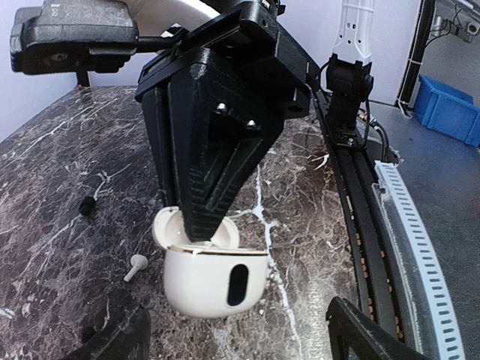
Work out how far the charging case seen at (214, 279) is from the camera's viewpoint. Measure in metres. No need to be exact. Maybe 0.09 metres.
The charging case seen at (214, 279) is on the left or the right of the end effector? Looks like left.
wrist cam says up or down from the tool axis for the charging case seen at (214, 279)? Should be up.
